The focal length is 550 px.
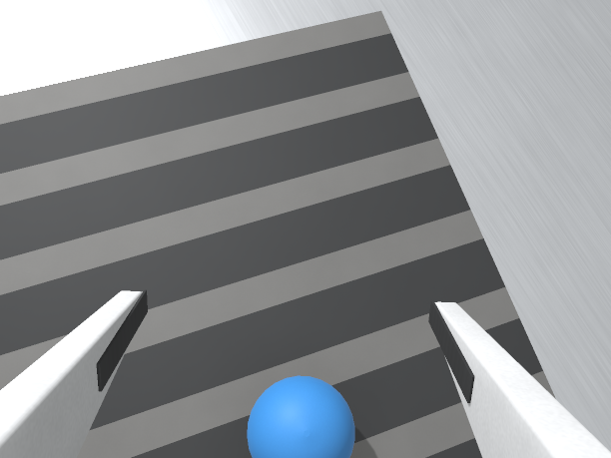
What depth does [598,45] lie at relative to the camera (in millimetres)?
429

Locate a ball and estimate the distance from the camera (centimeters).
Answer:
(301, 427), 26.5 centimeters

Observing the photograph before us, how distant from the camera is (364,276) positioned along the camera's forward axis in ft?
1.150

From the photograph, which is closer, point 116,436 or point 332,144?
point 116,436

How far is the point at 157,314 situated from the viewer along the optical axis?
33.0 centimetres

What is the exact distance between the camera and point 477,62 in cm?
41.2

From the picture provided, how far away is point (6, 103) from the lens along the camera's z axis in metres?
0.362

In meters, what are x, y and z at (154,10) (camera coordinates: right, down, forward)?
(-0.108, -0.157, 0.397)

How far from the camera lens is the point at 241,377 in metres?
0.324

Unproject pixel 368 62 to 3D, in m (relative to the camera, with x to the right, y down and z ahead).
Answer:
(0.046, -0.121, 0.401)

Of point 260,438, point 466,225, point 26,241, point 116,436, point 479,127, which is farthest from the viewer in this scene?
point 479,127

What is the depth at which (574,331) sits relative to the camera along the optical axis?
0.354m

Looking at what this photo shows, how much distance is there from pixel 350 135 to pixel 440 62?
9.4cm

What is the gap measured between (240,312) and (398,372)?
0.102m

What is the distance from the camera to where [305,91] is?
0.388 metres

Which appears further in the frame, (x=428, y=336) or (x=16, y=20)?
(x=16, y=20)

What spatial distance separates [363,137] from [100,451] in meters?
0.253

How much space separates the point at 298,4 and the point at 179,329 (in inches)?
9.89
